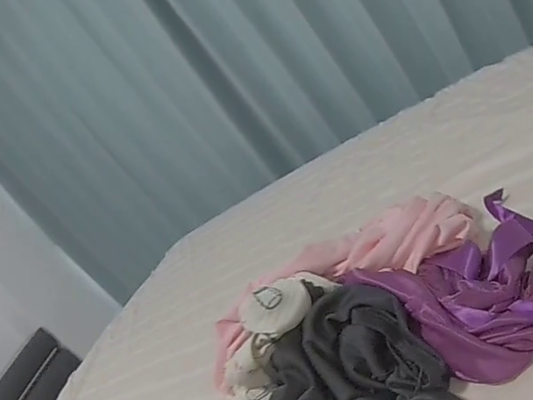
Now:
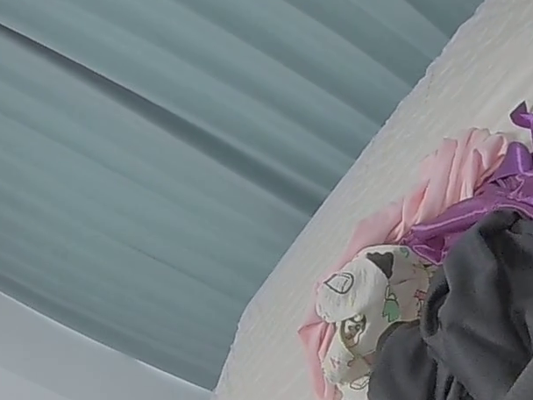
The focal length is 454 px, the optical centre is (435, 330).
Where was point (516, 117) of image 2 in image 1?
[489, 202]
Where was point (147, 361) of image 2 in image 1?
[66, 251]
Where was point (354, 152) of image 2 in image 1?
[341, 136]
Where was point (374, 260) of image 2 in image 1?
[307, 287]
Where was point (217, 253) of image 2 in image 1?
[174, 174]
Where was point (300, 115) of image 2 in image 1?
[304, 79]
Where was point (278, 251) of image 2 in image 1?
[232, 196]
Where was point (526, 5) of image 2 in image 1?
out of view
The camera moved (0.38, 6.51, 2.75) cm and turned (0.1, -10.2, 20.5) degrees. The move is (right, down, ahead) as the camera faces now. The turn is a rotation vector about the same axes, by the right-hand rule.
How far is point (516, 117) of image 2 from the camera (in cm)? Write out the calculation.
Same point in image 1: (489, 202)
Lens distortion: too large to triangulate
Depth by eye ≈ 51.0 cm
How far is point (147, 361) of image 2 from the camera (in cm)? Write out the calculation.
Same point in image 1: (66, 251)
Lens distortion: too large to triangulate
Depth by eye ≈ 268.4 cm
